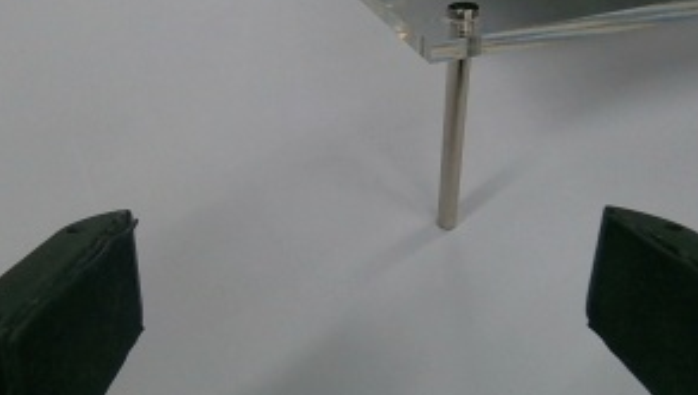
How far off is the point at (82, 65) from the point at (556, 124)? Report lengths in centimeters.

21.0 cm

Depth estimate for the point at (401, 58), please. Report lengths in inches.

9.0 in

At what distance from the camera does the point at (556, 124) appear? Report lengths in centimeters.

20.0 cm

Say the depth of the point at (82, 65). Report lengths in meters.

0.236 m

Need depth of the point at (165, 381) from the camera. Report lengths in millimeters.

139 mm

